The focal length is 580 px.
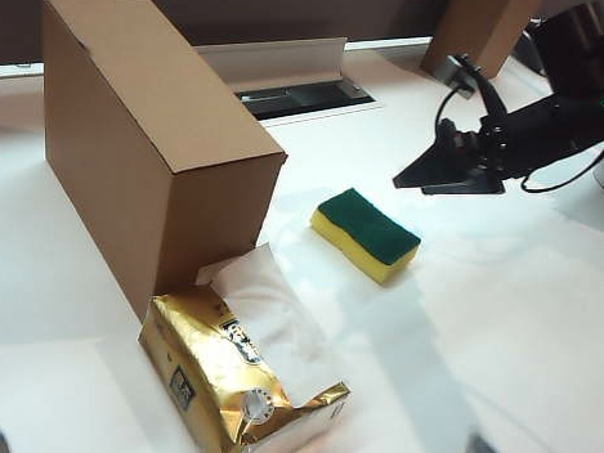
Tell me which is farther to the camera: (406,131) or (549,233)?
(406,131)

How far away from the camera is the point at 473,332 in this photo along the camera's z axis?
600 millimetres

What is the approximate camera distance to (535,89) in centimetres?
116.2

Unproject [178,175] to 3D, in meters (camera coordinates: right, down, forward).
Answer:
(-0.078, -0.032, 0.368)

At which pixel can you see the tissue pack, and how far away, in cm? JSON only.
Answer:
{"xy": [240, 381], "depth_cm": 39.9}

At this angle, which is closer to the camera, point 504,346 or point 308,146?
point 504,346

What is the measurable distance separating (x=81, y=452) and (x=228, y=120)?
250 millimetres

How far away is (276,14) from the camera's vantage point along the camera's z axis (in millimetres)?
839

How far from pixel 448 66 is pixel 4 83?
489 millimetres

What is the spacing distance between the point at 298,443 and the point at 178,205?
198 mm

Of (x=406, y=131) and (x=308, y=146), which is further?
(x=406, y=131)

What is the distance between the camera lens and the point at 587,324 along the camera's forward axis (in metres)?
0.667

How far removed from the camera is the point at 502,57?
1.080 metres

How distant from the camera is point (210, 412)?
1.296 feet

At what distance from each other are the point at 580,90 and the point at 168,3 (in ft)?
1.584

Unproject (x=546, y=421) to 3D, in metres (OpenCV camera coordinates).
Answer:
(0.224, 0.179, 0.543)

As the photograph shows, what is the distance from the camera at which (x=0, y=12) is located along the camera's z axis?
602mm

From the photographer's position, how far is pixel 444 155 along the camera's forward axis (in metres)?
0.536
